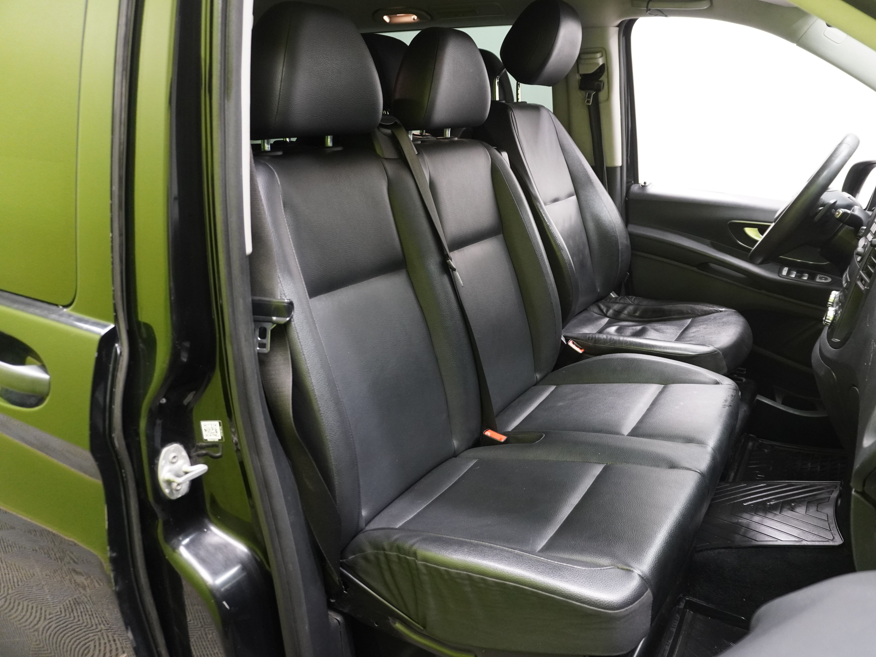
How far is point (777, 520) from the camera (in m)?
1.499
